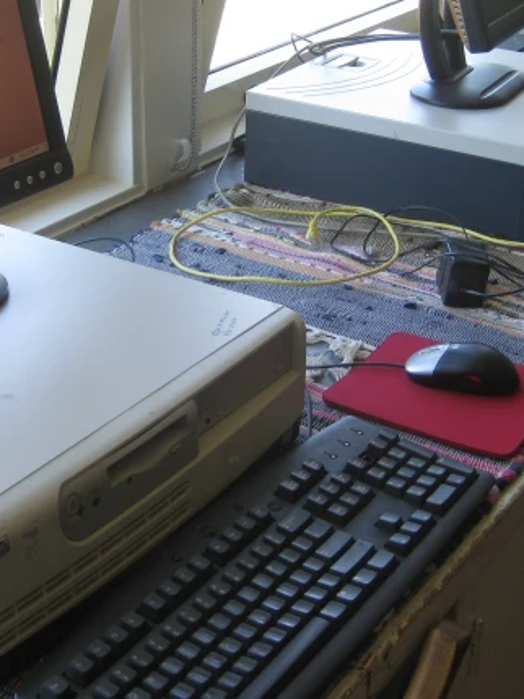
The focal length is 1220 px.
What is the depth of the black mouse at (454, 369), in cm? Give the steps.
Edge pixels: (404, 362), (519, 379)
Physical size: about 11.8 cm
Apparent size = sqrt((519 - 404)^2 + (379 - 362)^2) = 116 px
Distance from the camera = focal length * physical size / apparent size = 1220 * 11.8 / 116 = 124.1 cm
